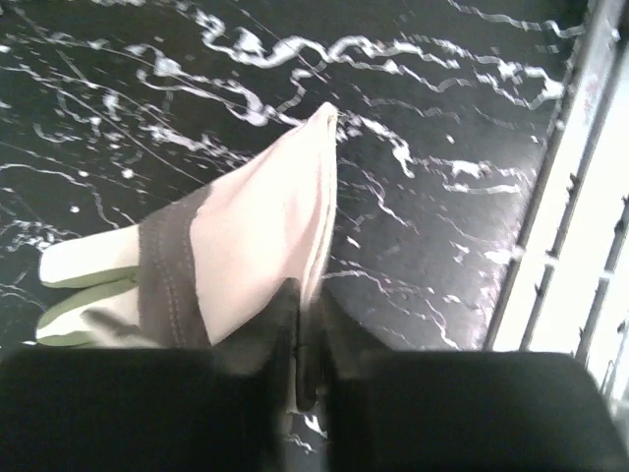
depth of the spot at pixel (561,197): 22.4 cm
depth of the spot at pixel (331,283): 24.4 cm
depth of the spot at pixel (203,67): 26.7 cm
depth of the spot at pixel (424,181): 23.7 cm
depth of the spot at pixel (420,105): 24.0 cm
depth of the spot at pixel (147,108): 27.3 cm
